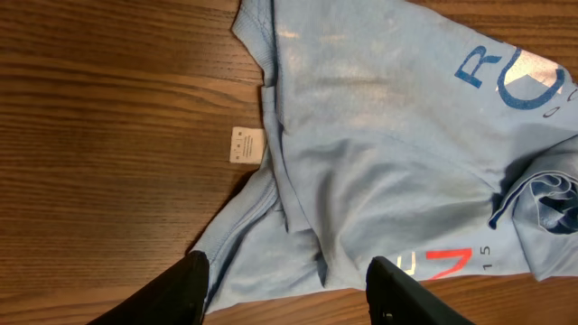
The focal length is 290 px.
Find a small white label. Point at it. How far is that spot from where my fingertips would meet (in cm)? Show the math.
Where the fingertips would meet: pixel (287, 266), depth: about 9.5 cm
Small white label: pixel (247, 138), depth: about 20.5 cm
Ahead = object depth - fingertip depth = 20.5 - 9.5 = 11.0 cm
Right of the fingertips: about -2.9 cm
Down from the fingertips: about -5.1 cm
Total distance = sqrt(ahead^2 + right^2 + down^2) = sqrt(11.0^2 + (-2.9)^2 + (-5.1)^2) = 12.5 cm
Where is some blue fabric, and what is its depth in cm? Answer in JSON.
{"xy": [418, 171], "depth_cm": 24.9}
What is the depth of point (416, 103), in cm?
22.8
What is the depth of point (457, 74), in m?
0.227
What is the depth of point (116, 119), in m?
0.182
